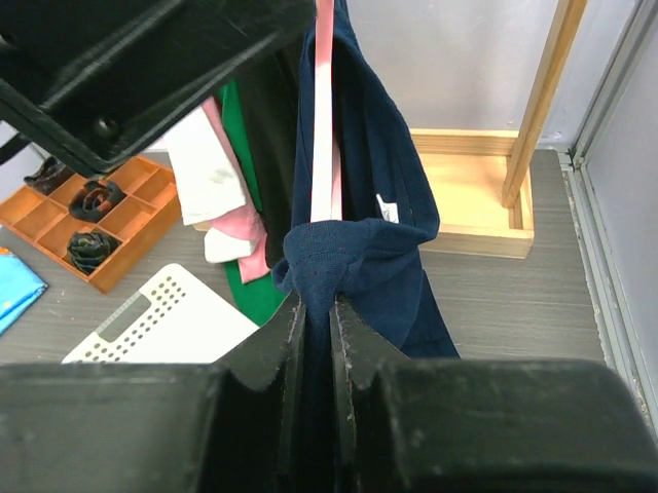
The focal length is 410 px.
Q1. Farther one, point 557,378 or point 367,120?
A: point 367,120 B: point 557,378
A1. A: point 367,120

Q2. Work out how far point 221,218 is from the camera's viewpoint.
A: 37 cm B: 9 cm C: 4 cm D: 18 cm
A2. A: 37 cm

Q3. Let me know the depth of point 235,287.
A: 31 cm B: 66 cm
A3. B: 66 cm

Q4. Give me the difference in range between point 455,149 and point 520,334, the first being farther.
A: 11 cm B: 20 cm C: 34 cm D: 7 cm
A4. B: 20 cm

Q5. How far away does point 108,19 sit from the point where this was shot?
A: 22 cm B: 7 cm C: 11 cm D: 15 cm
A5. C: 11 cm

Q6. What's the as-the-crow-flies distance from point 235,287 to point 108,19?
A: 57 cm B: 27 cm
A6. A: 57 cm

